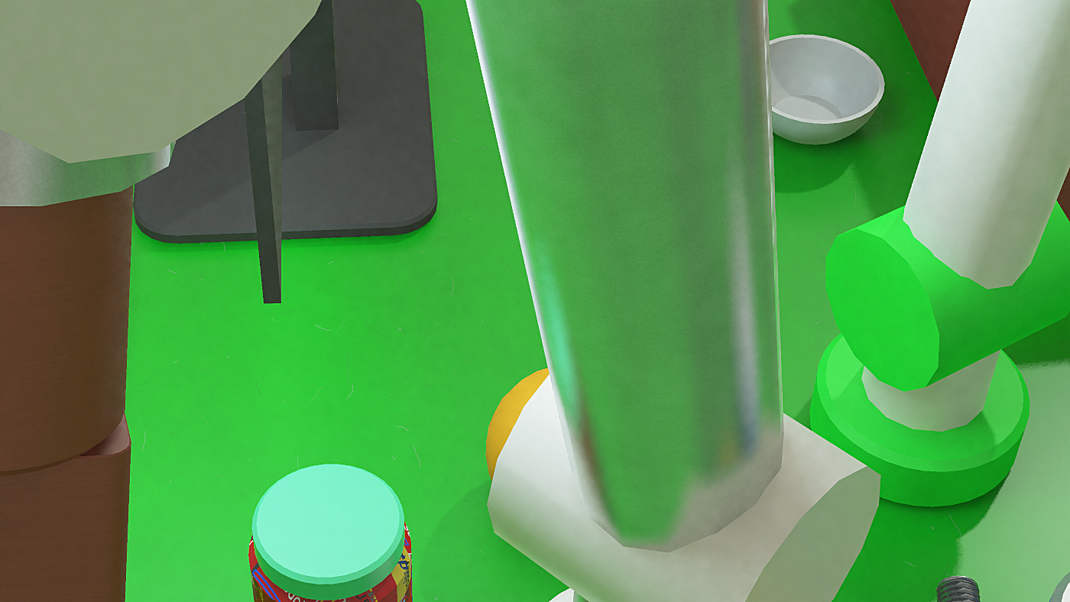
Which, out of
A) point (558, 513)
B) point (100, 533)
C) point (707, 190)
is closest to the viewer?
point (100, 533)

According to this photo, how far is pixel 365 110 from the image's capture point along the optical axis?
1.147 meters

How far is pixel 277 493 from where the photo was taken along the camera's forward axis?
0.818m

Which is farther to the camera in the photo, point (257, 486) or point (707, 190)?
point (257, 486)

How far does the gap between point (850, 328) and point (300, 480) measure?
27.9 centimetres

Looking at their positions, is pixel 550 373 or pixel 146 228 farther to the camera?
pixel 146 228

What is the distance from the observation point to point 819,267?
108.1cm

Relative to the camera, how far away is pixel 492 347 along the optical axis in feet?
3.380

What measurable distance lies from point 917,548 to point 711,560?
28.5 centimetres

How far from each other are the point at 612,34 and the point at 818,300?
61.0cm

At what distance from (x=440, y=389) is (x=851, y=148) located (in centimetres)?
30.8

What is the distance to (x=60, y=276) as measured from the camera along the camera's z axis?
399 mm

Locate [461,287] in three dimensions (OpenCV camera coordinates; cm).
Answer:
(-4.0, -0.7, 106.0)

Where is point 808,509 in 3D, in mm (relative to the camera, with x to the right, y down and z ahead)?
(97, 74, 687)

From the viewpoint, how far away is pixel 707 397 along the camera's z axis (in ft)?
2.019

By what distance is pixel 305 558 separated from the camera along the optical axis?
2.608 ft

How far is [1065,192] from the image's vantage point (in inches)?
41.44
